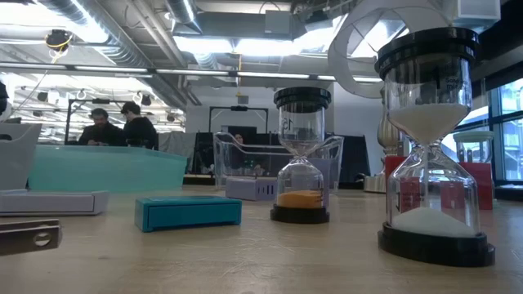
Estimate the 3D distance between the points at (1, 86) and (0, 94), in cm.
1.7
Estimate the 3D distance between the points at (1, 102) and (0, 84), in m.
0.03
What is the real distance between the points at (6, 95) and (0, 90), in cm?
1.0
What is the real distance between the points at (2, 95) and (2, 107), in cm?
1.9
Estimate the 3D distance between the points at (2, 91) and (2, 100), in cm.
1.4
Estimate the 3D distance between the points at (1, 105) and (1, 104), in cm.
0.2
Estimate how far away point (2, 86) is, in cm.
40.8
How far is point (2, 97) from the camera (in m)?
0.41
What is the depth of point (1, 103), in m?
0.41
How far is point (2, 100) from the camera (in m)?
0.41
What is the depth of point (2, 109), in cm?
40.9
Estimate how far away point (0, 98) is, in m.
0.41
